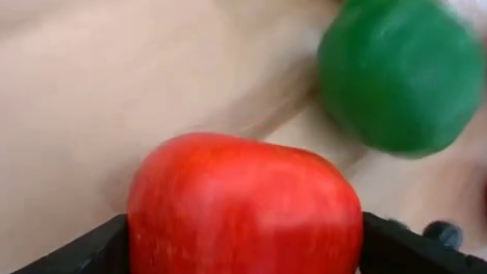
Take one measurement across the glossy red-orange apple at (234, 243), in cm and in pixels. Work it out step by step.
Actual size: about 6.3 cm
Edge pixels: (129, 243), (360, 243)
Apparent size = 360 - 129 = 231 px
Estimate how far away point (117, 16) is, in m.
0.147
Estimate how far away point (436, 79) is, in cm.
13.9
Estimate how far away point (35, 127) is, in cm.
12.8
